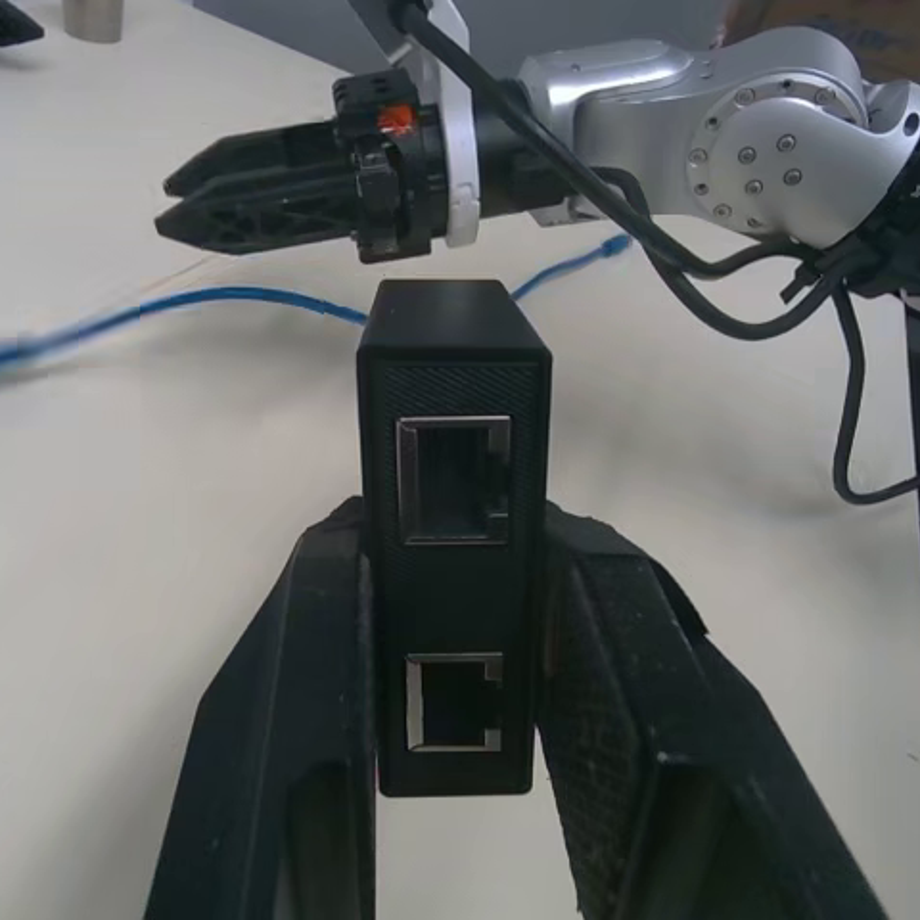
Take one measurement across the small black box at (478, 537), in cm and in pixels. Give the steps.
Actual span ≈ 1.8 cm
Edge pixels: (367, 537), (541, 537)
Span in the image = 541 − 367 = 174 px
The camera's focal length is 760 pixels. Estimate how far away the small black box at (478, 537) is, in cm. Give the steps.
Depth = focal length × actual span / span in the image = 760 × 1.8 / 174 = 7.9 cm
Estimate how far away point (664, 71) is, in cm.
25.8
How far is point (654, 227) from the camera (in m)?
0.242
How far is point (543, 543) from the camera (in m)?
0.080
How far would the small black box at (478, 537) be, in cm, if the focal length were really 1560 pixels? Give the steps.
Depth = focal length × actual span / span in the image = 1560 × 1.8 / 174 = 16.1 cm
